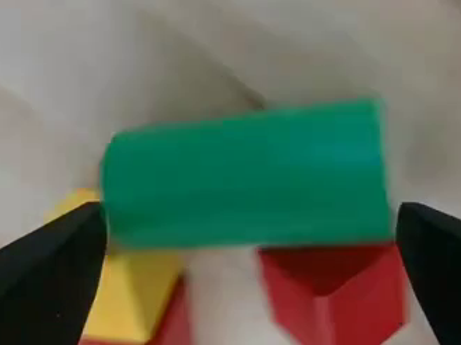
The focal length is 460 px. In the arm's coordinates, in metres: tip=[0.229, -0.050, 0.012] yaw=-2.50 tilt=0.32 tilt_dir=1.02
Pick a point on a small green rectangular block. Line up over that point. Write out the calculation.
Small green rectangular block: at (245, 173)
Going straight down, the gripper lands at: (262, 225)
Gap right in the picture ≈ -0.003 m
Gap up in the picture ≈ 0.017 m
Picture right, in the arm's axes = (cos(yaw), sin(yaw)) = (cos(-2.50), sin(-2.50)) = (-0.801, -0.598)
Picture up, in the arm's axes = (-sin(yaw), cos(yaw)) = (0.598, -0.801)
Move = gap right · picture right + gap up · picture up = -0.003 · (-0.801, -0.598) + 0.017 · (0.598, -0.801) = (0.013, -0.012) m
Goal = tip + move = (0.229, -0.050) + (0.013, -0.012) = (0.242, -0.062) m
Distance to move = √(0.013² + (-0.012)²) = 0.018 m
Lined up to begin with (within 0.02 m)? 0.018 < 0.02, so yes
